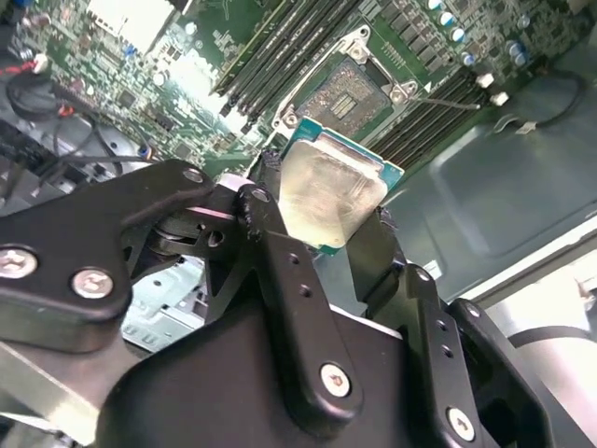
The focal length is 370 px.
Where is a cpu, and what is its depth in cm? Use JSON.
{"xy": [330, 191], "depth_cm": 14.4}
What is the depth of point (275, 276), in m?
0.079
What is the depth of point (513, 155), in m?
0.258
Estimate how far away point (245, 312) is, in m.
0.076
